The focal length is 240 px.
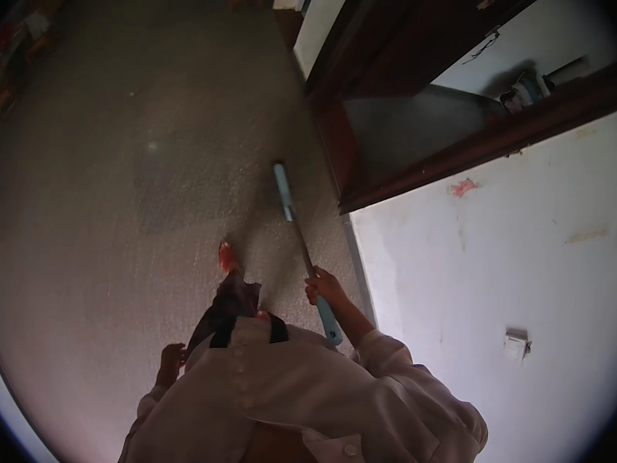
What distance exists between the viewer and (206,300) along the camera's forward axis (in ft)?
3.936

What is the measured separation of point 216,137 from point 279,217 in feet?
2.111

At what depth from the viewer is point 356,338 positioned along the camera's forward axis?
46.4 cm

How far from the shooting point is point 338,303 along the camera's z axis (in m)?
0.511

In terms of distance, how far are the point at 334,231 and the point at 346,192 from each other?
0.244 metres

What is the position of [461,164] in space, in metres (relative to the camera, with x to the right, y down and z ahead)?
(0.451, -0.191, 0.574)

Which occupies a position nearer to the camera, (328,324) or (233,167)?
(328,324)

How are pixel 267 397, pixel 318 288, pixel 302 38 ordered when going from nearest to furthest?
pixel 267 397, pixel 318 288, pixel 302 38

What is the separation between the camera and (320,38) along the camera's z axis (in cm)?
101.5

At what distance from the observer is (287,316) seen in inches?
51.56

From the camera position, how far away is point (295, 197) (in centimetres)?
137.6

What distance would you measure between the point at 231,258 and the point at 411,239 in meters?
0.907

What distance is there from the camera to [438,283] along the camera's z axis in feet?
2.573

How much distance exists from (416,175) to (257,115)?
1.122m

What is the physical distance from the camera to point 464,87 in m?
1.560

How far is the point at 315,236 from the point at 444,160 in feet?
2.916

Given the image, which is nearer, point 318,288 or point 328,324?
point 328,324

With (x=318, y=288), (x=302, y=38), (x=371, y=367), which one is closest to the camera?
(x=371, y=367)

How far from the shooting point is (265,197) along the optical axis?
4.335ft

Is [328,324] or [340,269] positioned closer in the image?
[328,324]

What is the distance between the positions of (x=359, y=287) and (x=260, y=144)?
1.071m

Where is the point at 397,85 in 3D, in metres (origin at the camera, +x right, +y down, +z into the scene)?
(0.704, -1.123, 1.501)

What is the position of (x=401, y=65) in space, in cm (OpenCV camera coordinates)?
(63.4, -111.3, 122.6)
